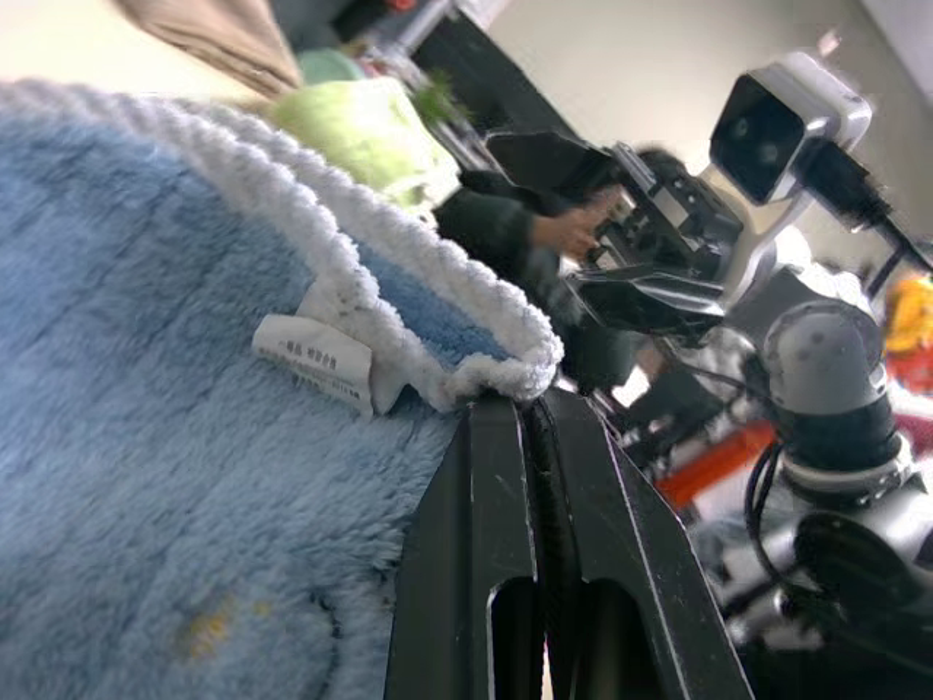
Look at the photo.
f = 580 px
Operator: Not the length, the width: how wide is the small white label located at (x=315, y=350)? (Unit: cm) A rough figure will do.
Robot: Around 1 cm, I'd say.
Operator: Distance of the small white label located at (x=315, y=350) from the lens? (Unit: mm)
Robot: The depth is 100 mm.
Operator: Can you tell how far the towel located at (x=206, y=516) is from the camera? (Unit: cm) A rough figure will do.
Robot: I'd say 9 cm.
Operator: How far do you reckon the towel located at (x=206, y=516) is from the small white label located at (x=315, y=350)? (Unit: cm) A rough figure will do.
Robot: Best guess: 3 cm.
